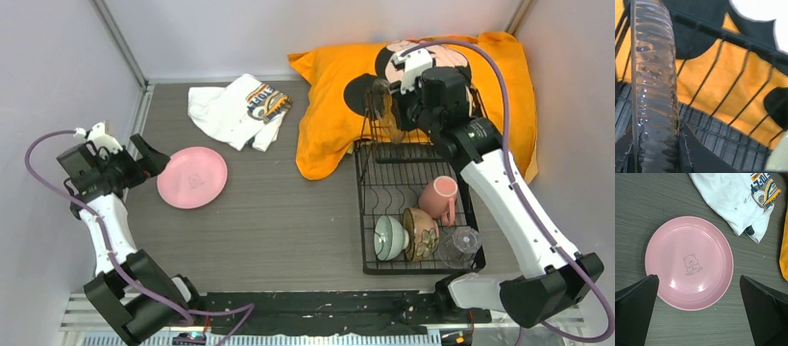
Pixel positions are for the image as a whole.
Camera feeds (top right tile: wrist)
Along the viewing direction, how far away is the brown plate at (651, 69)? Answer in cm. Number only. Answer: 11.6
How much more distant than the point at (661, 139) is the point at (754, 135)? Answer in cm. Number only. Answer: 30.2
The point at (731, 77) vs the point at (655, 40), which is nearer the lens? Answer: point at (655, 40)
